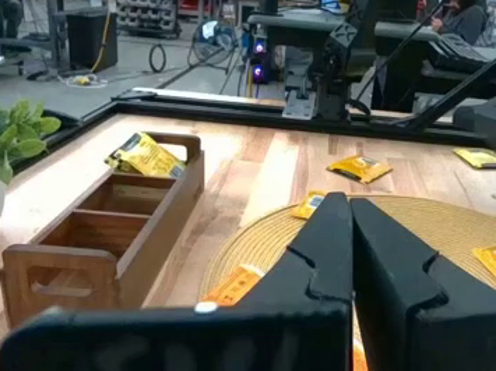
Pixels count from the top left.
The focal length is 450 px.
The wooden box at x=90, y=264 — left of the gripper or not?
yes

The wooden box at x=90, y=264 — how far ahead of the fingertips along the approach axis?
roughly 145 mm

